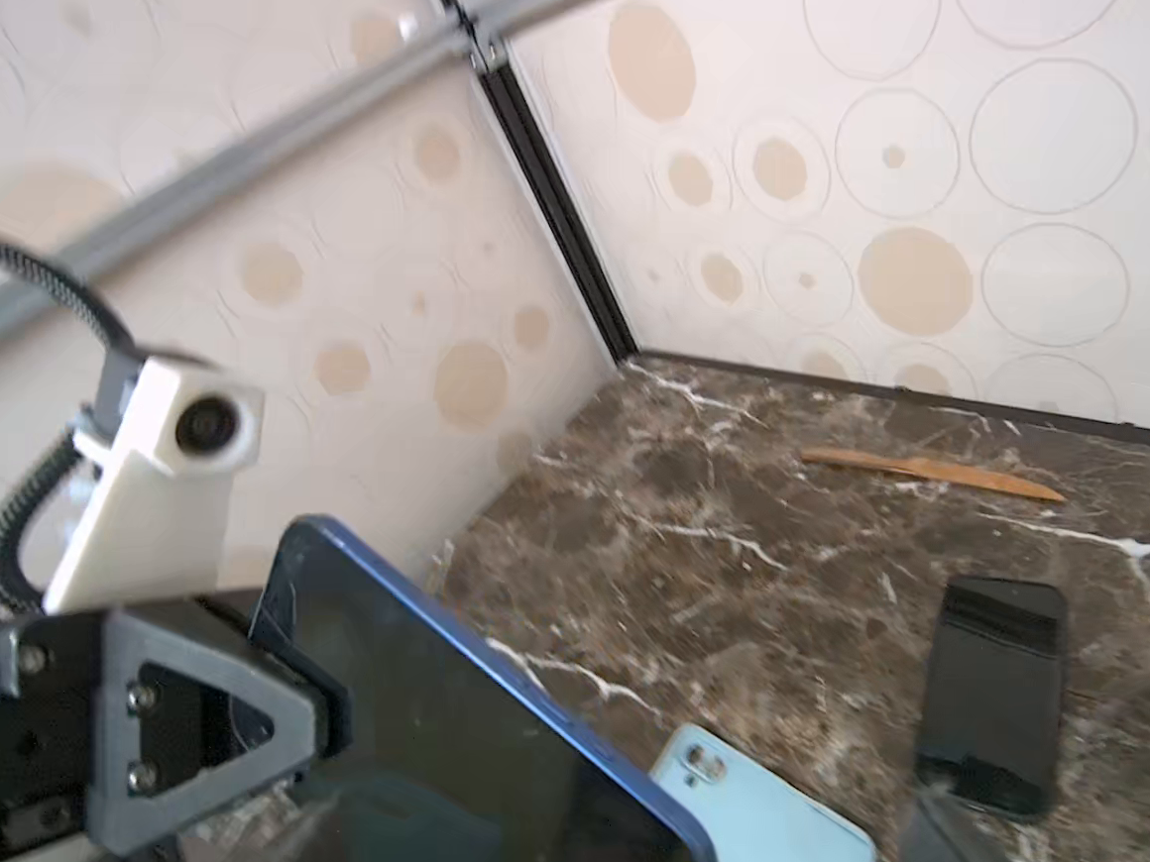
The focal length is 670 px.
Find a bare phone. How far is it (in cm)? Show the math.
Pixel: (994, 677)
Opposite edges: (981, 808), (1001, 579)
Apparent size = √((1001 - 981)² + (808 - 579)²) = 230 px
True size ≈ 14.6 cm
Depth = focal length · true size / apparent size = 670 · 14.6 / 230 = 42.5 cm
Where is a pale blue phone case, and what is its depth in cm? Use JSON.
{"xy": [796, 855], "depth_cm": 40.5}
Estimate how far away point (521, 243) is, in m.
0.852
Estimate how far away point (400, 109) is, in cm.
71.7
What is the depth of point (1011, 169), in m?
0.491
